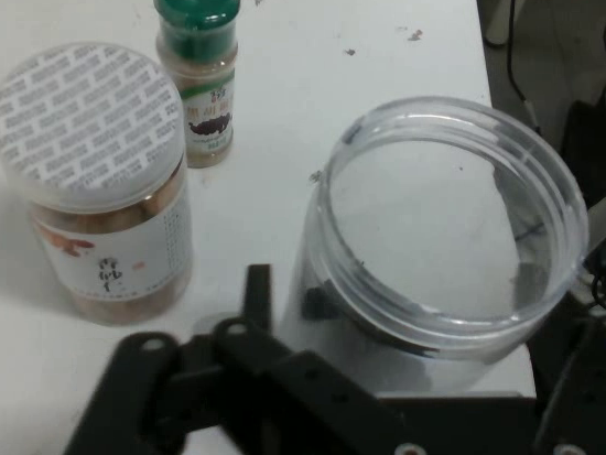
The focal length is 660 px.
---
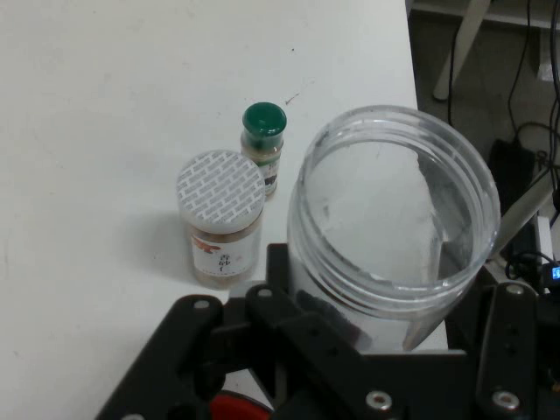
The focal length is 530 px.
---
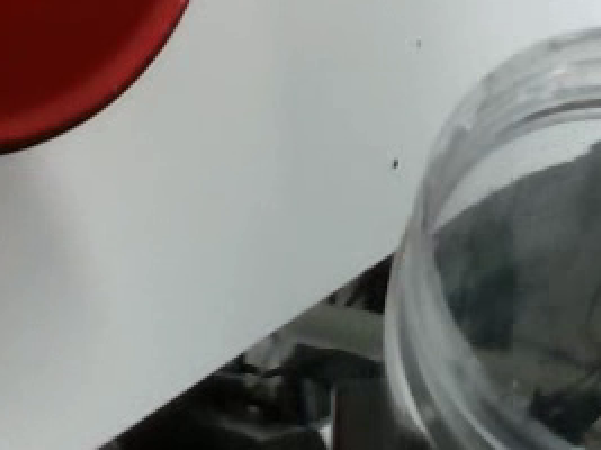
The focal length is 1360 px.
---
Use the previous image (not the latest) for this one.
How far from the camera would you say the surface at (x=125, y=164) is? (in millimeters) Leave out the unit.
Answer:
523
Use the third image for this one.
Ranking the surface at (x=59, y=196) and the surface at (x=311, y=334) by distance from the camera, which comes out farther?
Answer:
surface at (x=311, y=334)
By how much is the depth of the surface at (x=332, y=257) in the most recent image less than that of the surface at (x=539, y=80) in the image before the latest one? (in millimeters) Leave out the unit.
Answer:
905
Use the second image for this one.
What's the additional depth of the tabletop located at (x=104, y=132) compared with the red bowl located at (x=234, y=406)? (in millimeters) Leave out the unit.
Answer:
184
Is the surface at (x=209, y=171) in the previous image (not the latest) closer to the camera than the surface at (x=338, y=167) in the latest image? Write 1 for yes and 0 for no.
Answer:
1
